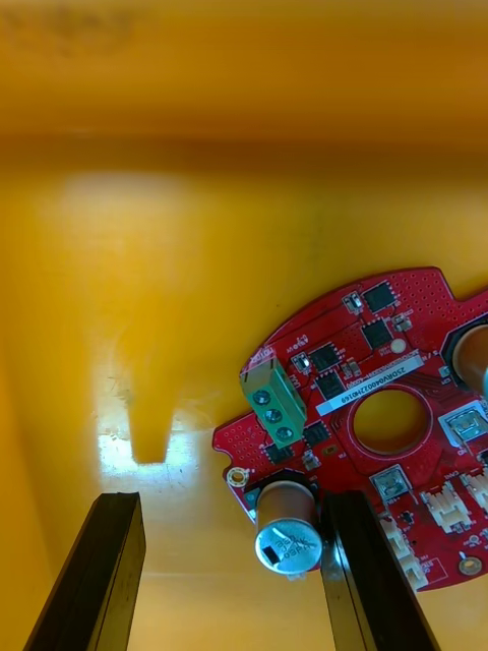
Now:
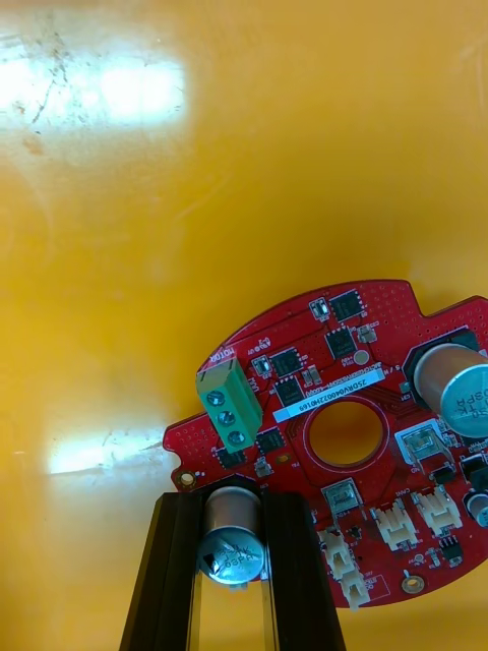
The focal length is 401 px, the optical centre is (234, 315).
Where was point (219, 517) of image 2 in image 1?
moved
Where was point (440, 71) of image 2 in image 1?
out of view
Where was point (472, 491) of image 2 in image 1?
out of view
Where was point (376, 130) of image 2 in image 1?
out of view
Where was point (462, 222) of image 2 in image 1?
out of view
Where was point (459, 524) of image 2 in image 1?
out of view
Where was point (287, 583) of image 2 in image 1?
on the gripper
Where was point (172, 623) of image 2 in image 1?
on the gripper
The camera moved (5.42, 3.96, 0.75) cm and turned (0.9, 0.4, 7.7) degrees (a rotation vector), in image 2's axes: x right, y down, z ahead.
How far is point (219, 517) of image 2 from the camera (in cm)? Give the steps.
Match in image 1: it moved, so can't triangulate
Depth ≈ 9.7 cm
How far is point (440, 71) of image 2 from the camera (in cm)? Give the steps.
Match in image 1: out of view, so can't triangulate
Depth ≈ 9.1 cm
